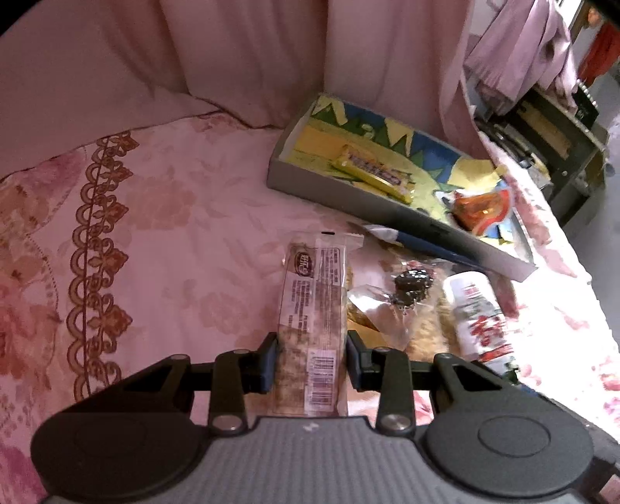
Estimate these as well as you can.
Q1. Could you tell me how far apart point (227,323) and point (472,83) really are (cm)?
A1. 91.2 cm

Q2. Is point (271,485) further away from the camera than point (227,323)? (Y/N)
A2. N

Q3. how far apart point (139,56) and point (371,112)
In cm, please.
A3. 38.3 cm

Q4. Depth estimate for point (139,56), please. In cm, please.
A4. 26.4 cm

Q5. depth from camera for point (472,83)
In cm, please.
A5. 62.8 cm

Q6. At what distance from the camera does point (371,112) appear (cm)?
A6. 43.1 cm

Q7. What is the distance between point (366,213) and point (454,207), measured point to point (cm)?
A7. 15.0 cm

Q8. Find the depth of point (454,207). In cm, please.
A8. 34.5 cm

